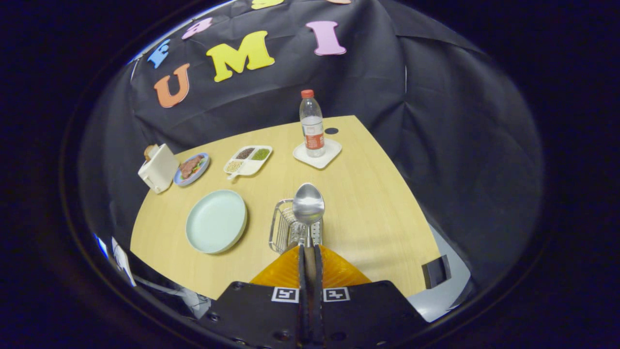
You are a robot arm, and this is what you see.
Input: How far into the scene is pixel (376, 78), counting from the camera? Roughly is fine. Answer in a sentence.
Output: From the lens, pixel (376, 78) is about 0.63 m away.
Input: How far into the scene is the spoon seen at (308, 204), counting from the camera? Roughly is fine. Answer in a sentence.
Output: From the lens, the spoon seen at (308, 204) is about 0.18 m away.
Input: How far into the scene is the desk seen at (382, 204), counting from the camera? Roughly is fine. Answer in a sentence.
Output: From the lens, the desk seen at (382, 204) is about 0.33 m away.
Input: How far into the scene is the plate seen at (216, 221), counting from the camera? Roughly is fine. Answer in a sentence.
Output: From the lens, the plate seen at (216, 221) is about 0.34 m away.
